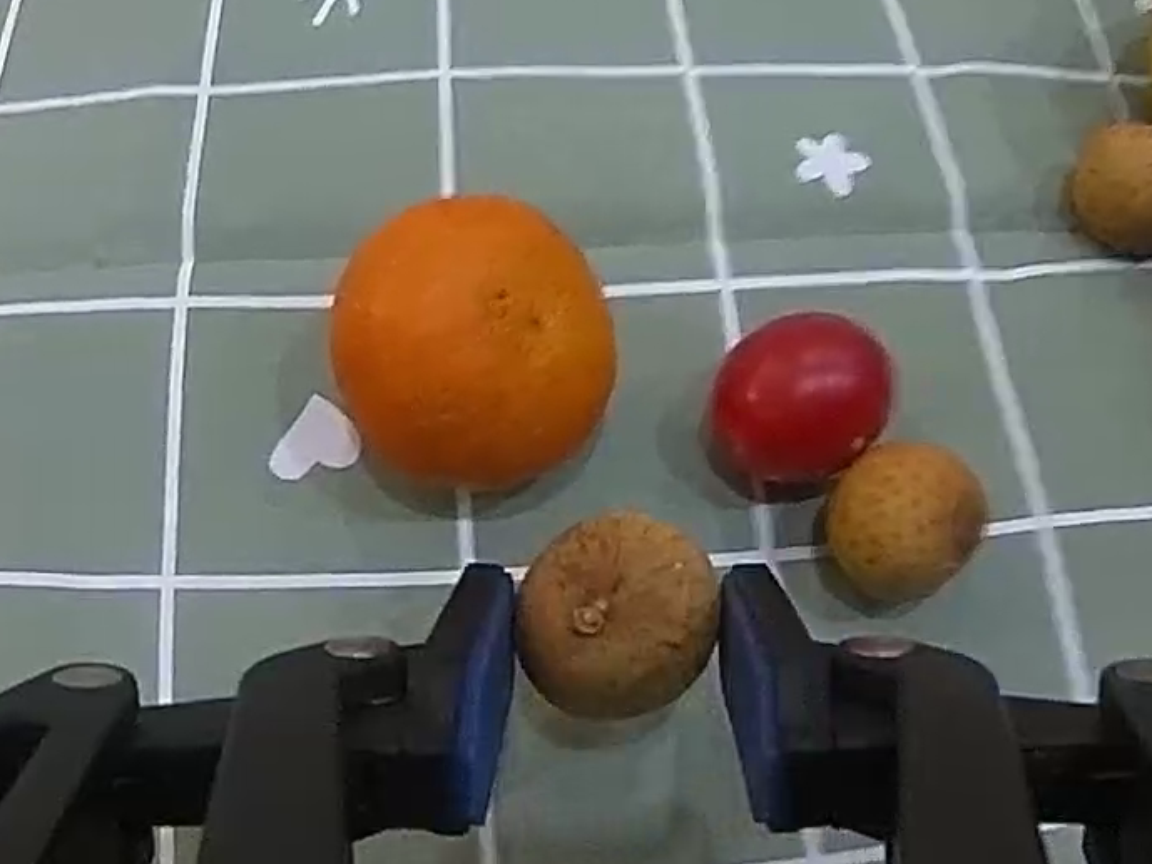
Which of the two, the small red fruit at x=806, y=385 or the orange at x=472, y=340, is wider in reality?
orange
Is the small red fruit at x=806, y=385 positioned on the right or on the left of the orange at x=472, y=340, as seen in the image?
right
